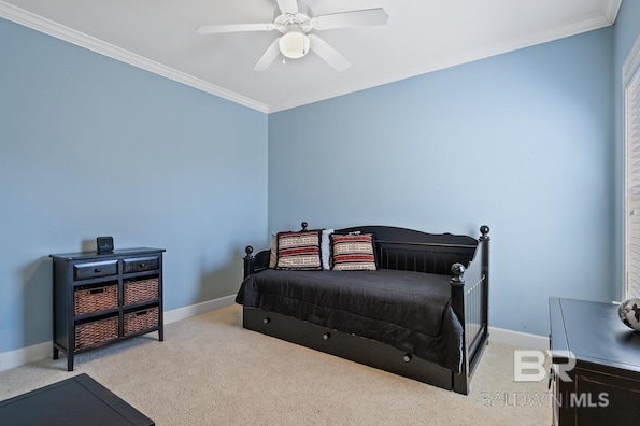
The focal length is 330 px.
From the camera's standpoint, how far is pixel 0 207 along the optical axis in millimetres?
2274

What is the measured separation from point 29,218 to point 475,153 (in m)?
3.68

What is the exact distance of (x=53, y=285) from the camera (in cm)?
251

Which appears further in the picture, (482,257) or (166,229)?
(166,229)

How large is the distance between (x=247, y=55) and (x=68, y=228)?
2.13m

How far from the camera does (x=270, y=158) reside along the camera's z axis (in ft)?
14.6

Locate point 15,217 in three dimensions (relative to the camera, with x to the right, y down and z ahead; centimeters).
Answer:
(-224, 4, 234)

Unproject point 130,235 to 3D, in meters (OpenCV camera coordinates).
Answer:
(-1.77, 0.21, 3.01)

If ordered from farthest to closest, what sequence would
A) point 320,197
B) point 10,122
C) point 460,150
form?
point 320,197 → point 460,150 → point 10,122

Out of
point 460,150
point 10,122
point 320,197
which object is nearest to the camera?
point 10,122

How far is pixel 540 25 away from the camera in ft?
8.35

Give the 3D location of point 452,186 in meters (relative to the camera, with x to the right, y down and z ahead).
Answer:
(1.23, -0.25, 3.08)

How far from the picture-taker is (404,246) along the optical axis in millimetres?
3248

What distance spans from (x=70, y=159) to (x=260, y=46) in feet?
6.05

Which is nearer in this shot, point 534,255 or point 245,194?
point 534,255

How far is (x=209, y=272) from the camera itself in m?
3.71

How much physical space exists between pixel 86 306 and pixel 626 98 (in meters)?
3.93

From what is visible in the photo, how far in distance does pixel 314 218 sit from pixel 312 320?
161cm

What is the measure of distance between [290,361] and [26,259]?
2.13 m

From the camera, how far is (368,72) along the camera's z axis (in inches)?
134

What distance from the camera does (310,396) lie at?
1.99m

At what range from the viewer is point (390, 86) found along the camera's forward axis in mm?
3441
